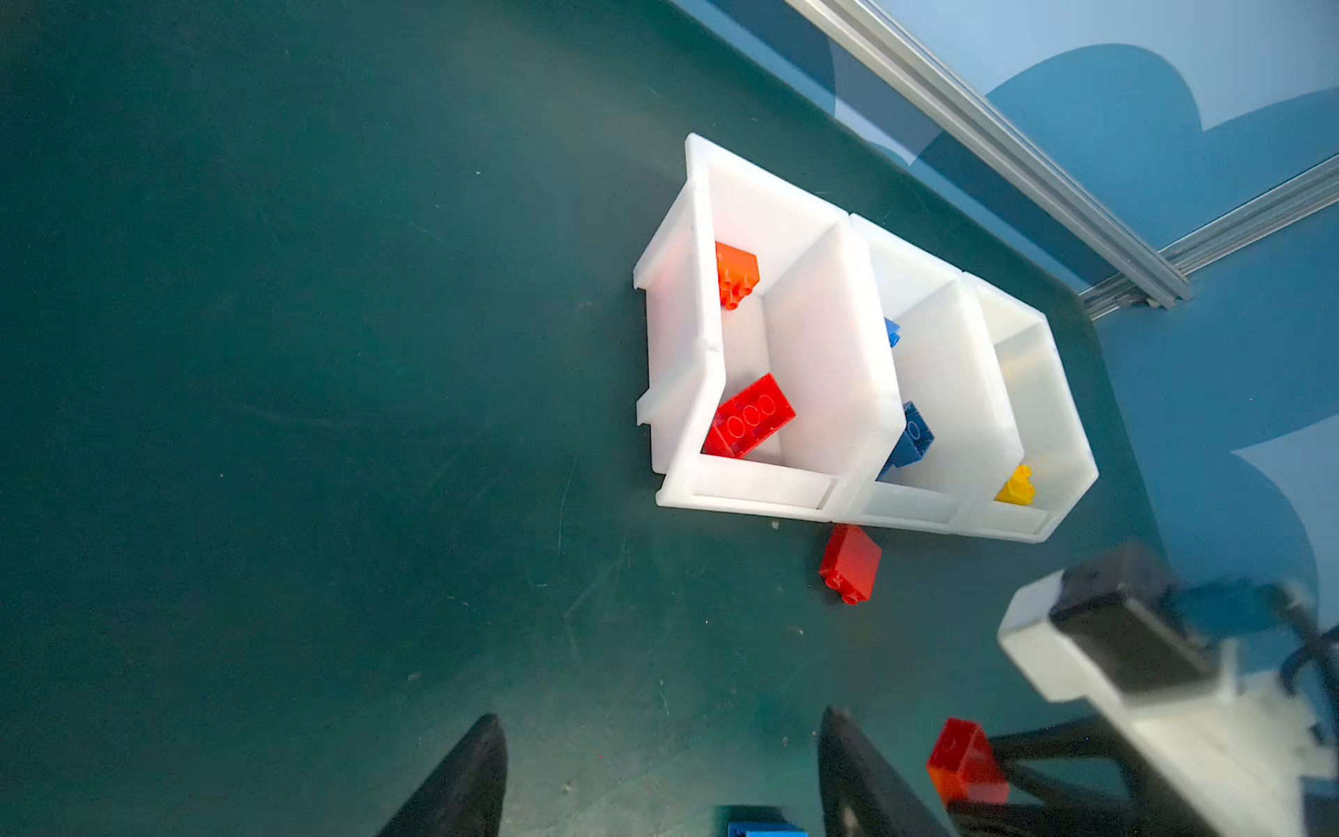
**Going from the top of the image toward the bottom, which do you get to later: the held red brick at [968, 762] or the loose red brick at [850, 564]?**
the held red brick

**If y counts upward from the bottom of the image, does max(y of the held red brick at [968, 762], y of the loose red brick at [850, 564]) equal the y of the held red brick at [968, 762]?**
no

